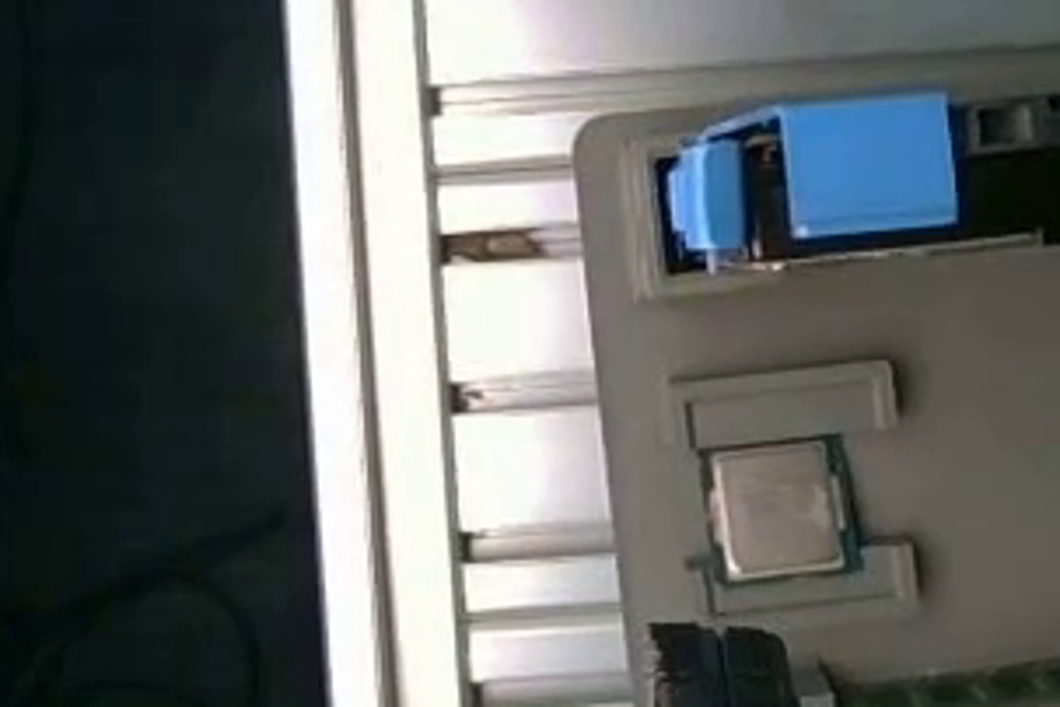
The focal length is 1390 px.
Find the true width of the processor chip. My estimate is 3.5 cm.
